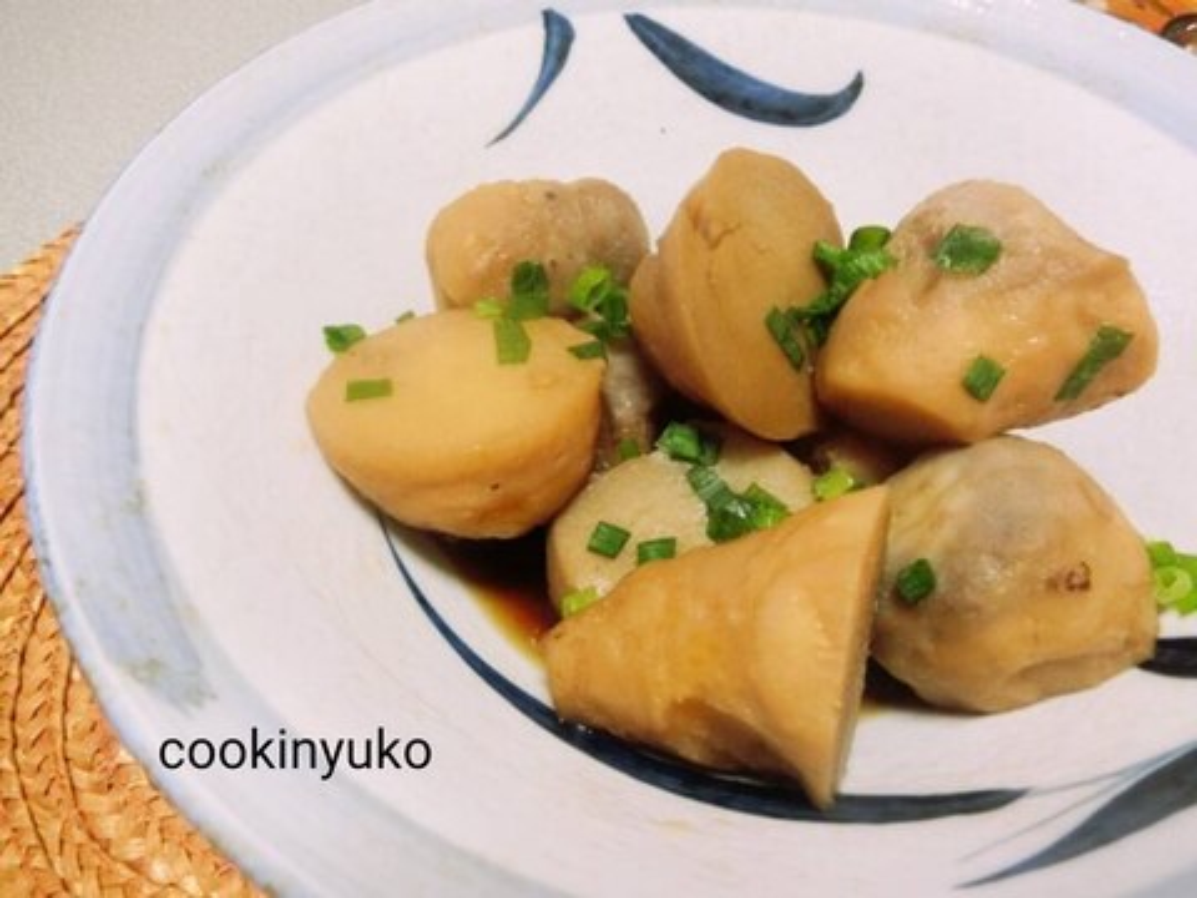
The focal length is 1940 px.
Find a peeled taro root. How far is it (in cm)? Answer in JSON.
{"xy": [736, 647], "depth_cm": 26.6}
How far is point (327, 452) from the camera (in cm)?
29.9
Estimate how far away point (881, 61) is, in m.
0.37
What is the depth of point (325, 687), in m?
0.27
